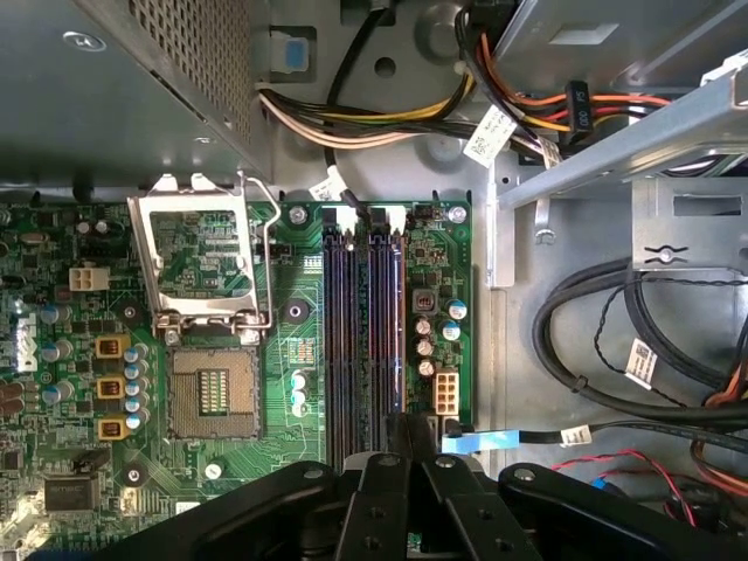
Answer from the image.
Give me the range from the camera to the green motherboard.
204mm.

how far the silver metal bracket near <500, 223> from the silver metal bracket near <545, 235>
35mm.

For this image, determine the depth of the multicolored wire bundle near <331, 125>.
204mm.

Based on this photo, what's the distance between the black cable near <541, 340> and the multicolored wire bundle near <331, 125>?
140mm.

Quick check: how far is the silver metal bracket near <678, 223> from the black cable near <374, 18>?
160mm.

